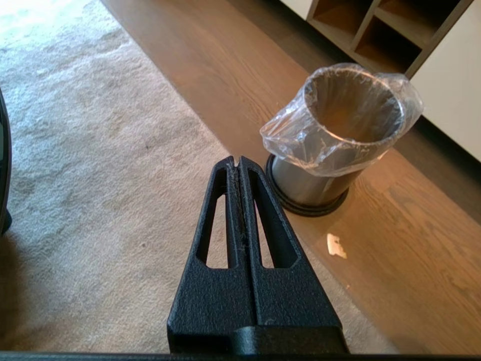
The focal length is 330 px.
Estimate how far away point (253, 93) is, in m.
1.07
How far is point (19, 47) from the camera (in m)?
1.10
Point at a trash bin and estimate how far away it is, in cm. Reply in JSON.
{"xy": [355, 108], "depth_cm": 71.4}
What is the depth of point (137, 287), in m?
0.75
